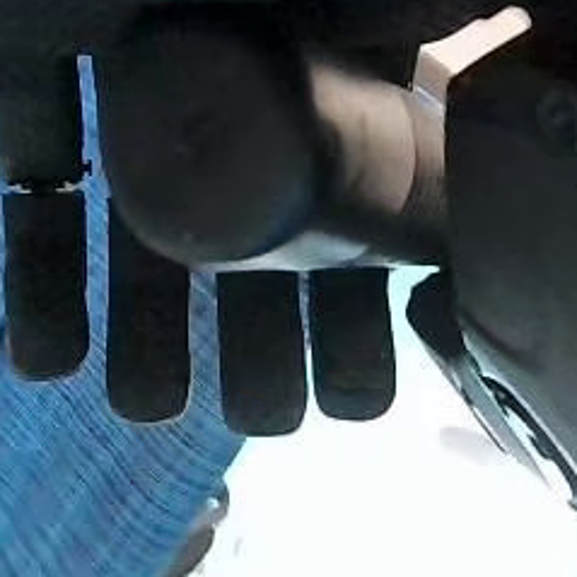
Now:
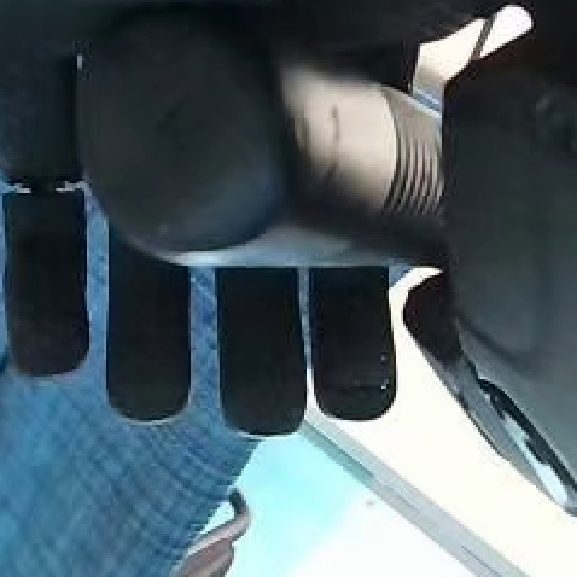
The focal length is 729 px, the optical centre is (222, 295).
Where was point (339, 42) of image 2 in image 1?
on the gripper
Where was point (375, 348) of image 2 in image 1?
on the gripper
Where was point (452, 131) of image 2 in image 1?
on the gripper
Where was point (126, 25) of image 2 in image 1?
on the gripper
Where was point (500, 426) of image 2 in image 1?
on the gripper
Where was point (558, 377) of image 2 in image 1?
on the gripper
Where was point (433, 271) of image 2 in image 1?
on the gripper
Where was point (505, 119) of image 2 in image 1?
on the gripper
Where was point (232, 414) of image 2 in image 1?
on the gripper
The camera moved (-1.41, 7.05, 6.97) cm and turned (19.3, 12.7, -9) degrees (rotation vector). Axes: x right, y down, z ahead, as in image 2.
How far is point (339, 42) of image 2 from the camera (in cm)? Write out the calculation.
Match in image 1: it moves with the camera, so can't triangulate
Depth ≈ 7.9 cm
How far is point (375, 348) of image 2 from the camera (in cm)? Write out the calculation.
Match in image 1: it moves with the camera, so can't triangulate
Depth ≈ 14.1 cm
